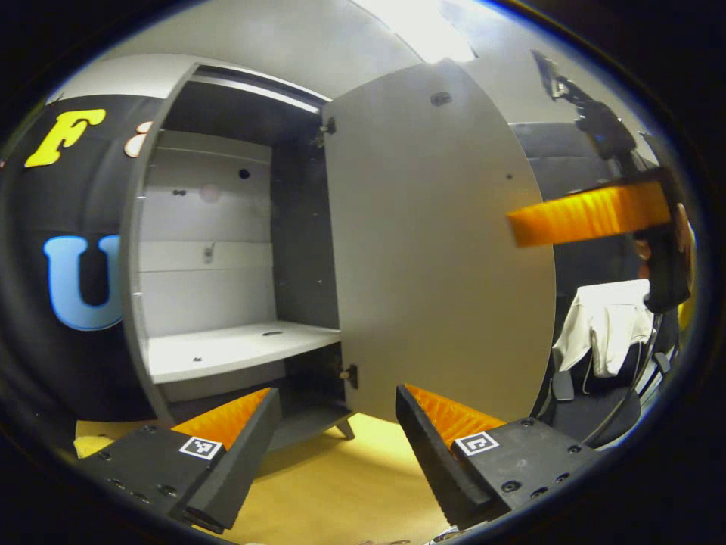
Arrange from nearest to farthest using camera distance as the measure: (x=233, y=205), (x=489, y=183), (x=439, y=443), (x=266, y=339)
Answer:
(x=439, y=443) → (x=489, y=183) → (x=266, y=339) → (x=233, y=205)

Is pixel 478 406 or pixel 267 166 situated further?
pixel 267 166

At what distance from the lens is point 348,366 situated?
0.456m

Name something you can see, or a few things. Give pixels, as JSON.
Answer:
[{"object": "yellow table", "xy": [334, 484]}]

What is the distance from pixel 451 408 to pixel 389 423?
1.959 feet

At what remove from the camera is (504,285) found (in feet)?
0.915

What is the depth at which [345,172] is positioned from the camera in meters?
0.437

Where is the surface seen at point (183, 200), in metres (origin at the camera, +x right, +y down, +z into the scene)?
(-0.445, -0.213, 0.462)

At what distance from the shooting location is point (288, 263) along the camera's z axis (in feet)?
1.920

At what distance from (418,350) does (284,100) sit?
650mm

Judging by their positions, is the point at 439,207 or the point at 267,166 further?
the point at 267,166

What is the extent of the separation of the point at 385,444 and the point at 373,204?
61.4cm

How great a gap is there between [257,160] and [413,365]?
74.5cm

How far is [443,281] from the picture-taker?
33.4 centimetres

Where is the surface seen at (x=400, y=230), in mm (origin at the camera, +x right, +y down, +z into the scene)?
(60, -75, 373)

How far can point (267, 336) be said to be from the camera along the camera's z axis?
442mm

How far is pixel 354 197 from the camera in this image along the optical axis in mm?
428

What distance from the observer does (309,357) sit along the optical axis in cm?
53.9
